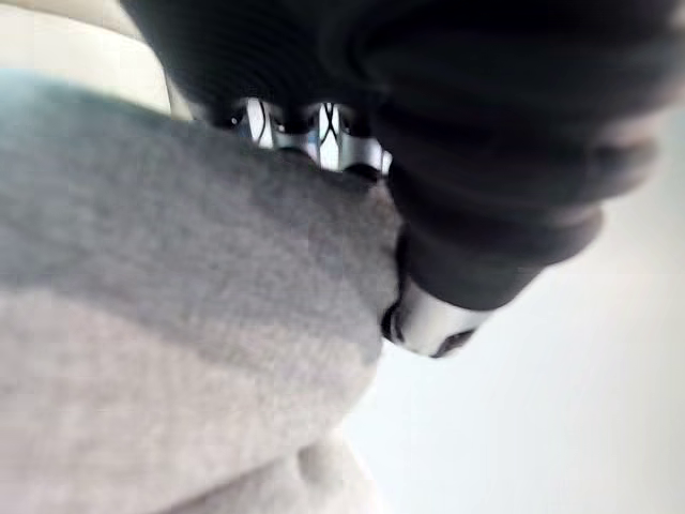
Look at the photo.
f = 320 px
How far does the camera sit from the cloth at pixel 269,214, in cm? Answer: Roughly 7.4cm.
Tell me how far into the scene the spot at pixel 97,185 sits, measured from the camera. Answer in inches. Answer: Roughly 2.5in.
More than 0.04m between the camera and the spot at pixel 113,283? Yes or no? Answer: Yes.
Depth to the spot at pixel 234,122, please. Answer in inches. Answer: Roughly 3.4in.
